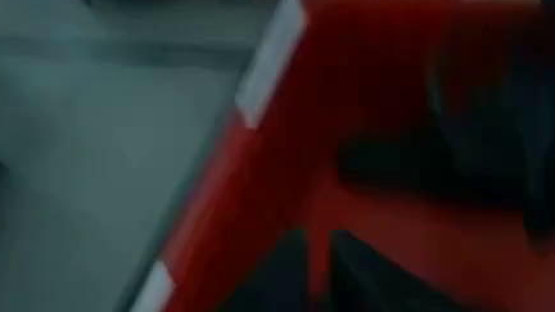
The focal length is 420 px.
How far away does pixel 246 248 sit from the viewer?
1.221ft

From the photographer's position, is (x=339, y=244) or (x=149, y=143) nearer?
(x=339, y=244)

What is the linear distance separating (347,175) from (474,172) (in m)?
0.147

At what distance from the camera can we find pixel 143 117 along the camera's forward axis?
203.1cm

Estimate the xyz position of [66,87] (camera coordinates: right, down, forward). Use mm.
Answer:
(-1190, -382, 2354)

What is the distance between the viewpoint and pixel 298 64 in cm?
41.2

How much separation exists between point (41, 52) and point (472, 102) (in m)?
2.828

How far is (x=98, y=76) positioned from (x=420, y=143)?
221.2cm

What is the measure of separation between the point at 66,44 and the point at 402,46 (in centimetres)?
265.4

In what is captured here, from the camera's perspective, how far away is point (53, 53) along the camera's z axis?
2599 millimetres

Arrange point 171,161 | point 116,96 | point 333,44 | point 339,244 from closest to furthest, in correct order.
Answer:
point 339,244, point 333,44, point 171,161, point 116,96

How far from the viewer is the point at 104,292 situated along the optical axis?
5.054 ft

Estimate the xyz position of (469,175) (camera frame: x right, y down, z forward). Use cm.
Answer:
(20.4, 2.1, 43.9)

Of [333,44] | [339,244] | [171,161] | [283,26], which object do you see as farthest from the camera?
[171,161]

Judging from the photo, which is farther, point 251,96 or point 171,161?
point 171,161

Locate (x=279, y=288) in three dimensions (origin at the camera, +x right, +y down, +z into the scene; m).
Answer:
(0.000, 0.022, 0.069)

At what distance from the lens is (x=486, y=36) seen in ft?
1.369

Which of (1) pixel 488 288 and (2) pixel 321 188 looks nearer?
(1) pixel 488 288

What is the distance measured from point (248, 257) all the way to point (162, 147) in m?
1.588

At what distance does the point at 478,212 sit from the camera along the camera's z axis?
0.466 m

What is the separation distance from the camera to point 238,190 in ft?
1.123

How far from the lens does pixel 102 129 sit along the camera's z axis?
81.30 inches

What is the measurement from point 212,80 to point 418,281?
2.040 m
